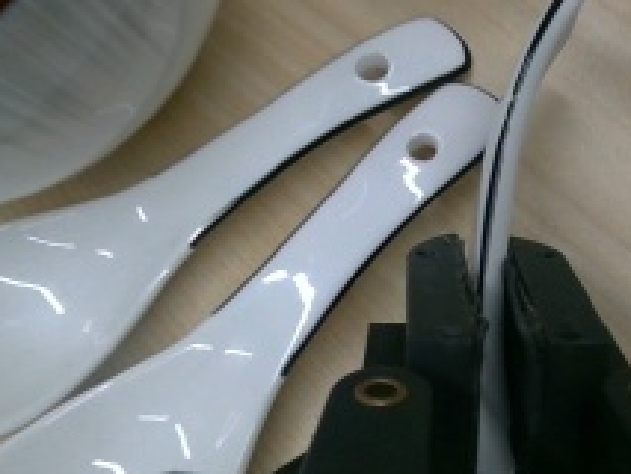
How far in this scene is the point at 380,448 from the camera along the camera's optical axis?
62mm

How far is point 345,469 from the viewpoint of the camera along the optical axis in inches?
2.37

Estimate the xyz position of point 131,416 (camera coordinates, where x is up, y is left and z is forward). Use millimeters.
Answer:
(-32, 32, 122)

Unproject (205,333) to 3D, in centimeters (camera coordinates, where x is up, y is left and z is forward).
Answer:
(-1.7, 1.9, 12.1)

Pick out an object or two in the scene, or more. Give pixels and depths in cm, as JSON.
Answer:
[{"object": "white ceramic spoon", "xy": [508, 170], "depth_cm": 10.7}]

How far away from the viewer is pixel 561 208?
0.385 feet

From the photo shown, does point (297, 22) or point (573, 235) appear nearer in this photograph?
point (573, 235)

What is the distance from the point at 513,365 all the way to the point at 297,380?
0.05 meters

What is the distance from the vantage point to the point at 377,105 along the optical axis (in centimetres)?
12.6

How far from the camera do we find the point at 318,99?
0.423 ft

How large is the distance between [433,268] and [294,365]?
0.150 ft

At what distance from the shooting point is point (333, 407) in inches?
2.72

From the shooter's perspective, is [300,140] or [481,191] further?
[300,140]

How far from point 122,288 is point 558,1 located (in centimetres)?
10.0

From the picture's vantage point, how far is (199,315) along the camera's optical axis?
0.13 meters

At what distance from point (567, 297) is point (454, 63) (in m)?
0.07

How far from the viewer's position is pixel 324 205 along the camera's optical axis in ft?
0.39

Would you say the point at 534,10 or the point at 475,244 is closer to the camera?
the point at 475,244
